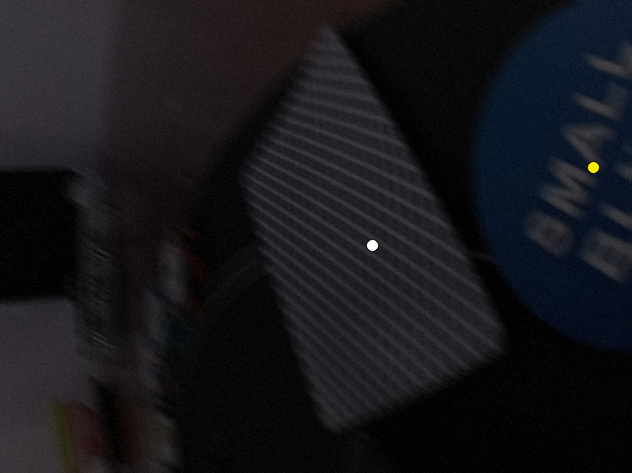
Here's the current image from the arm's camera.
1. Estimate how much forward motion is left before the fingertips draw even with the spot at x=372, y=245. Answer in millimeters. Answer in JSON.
{"result_mm": 20}
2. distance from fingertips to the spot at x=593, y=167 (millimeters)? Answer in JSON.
{"result_mm": 85}
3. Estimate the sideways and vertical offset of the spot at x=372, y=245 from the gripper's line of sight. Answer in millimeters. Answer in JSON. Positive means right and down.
{"right_mm": 16, "down_mm": -45}
